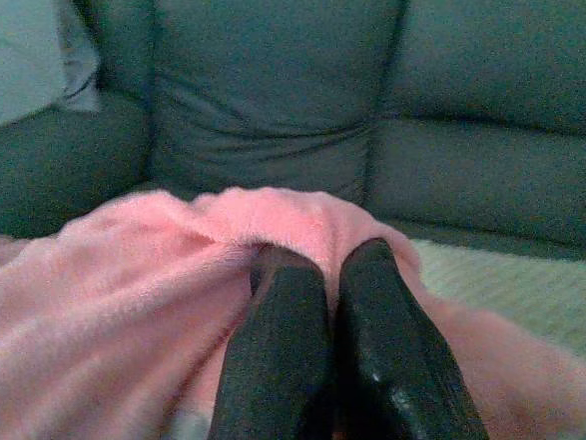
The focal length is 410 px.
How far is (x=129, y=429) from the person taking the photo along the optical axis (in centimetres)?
7.9

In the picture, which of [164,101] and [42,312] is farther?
[164,101]

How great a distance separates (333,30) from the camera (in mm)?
782

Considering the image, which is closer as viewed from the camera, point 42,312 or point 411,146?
point 42,312

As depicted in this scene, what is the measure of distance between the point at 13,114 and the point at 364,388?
2.725 ft

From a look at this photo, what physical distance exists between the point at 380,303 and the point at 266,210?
1.63 inches

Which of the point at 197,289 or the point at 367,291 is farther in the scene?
the point at 197,289

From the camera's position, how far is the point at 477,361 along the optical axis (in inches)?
3.49

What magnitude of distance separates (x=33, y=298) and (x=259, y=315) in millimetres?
65

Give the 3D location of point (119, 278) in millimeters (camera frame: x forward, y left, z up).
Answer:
(105, 45, -15)

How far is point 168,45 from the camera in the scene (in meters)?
0.849

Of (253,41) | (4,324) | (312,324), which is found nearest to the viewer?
(312,324)

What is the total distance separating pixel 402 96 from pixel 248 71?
12.72 inches

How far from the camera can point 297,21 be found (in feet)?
2.546

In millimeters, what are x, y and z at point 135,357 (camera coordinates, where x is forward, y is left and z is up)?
(87, 34, -30)

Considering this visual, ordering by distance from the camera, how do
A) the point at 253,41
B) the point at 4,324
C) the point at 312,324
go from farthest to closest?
the point at 253,41 → the point at 4,324 → the point at 312,324

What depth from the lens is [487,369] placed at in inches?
3.43

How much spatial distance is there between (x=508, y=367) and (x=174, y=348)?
7.4cm

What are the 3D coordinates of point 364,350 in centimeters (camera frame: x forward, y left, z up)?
(6.2, -1.1, -2.0)

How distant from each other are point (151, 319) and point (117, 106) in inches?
35.26

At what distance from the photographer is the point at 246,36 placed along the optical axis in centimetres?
79.2

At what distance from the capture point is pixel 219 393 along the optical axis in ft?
0.200

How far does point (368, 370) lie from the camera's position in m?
0.060
